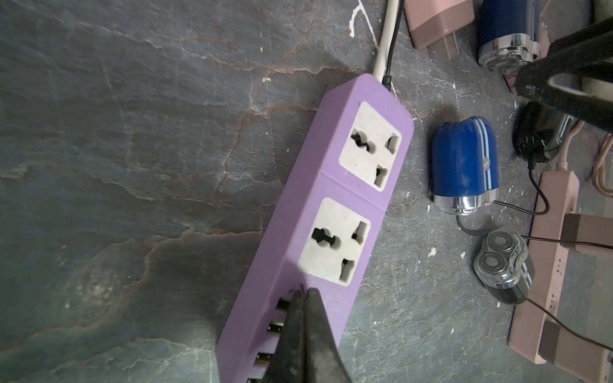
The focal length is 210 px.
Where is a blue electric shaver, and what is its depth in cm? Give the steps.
Position in the image: (465, 154)
Edge pixels: (462, 121), (466, 215)
Size in the image = √((466 − 462)² + (215 − 121)²) = 94 px
Actual size ≈ 6.8 cm
Depth = focal length × actual size / size in the image = 210 × 6.8 / 94 = 15.2 cm
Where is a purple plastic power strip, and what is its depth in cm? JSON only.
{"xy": [318, 180], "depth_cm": 9.8}
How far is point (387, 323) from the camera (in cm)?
17.0
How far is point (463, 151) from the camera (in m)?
0.159
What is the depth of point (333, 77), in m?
0.135
